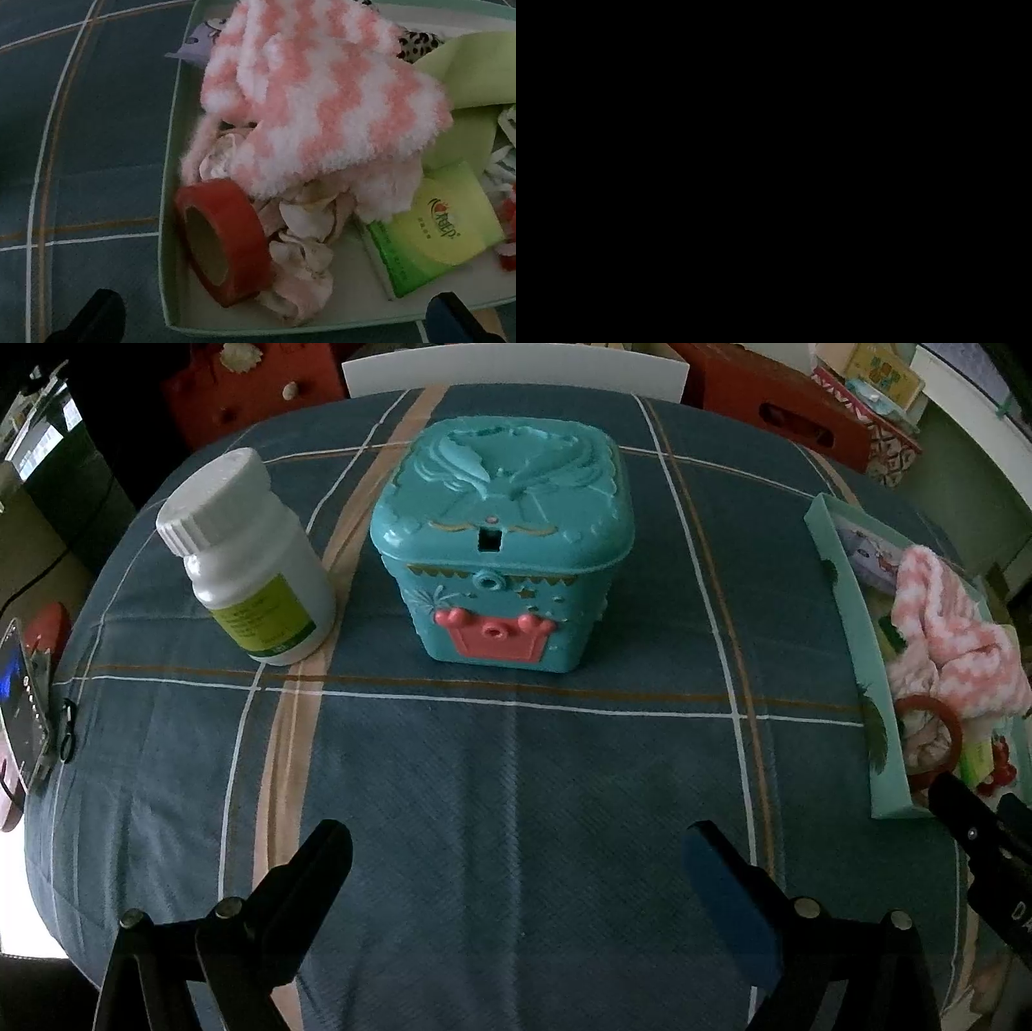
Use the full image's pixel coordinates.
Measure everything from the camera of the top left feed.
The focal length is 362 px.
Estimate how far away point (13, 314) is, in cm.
15.3
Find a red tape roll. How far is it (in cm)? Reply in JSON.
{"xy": [228, 240], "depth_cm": 12.5}
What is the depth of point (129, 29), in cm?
26.6
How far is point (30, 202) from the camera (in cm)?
18.7
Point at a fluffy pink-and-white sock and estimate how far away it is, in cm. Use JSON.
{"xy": [320, 102], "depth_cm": 11.1}
